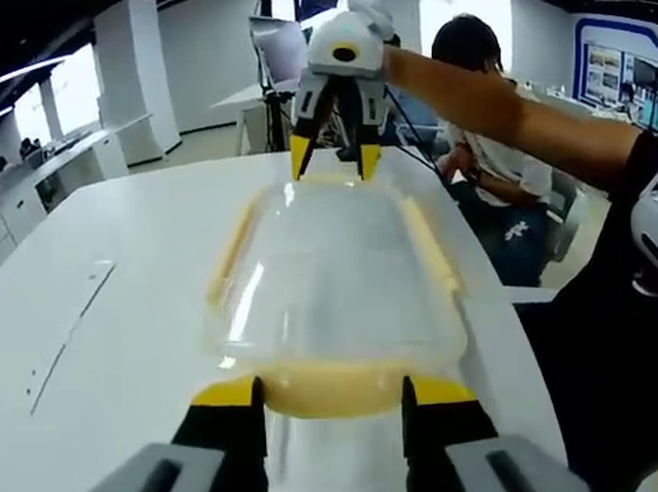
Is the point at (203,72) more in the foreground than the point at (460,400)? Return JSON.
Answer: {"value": false}
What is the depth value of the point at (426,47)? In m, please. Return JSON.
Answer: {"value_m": 3.685}
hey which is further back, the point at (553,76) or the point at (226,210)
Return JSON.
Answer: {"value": "point at (553,76)"}
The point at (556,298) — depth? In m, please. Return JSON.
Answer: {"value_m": 0.433}
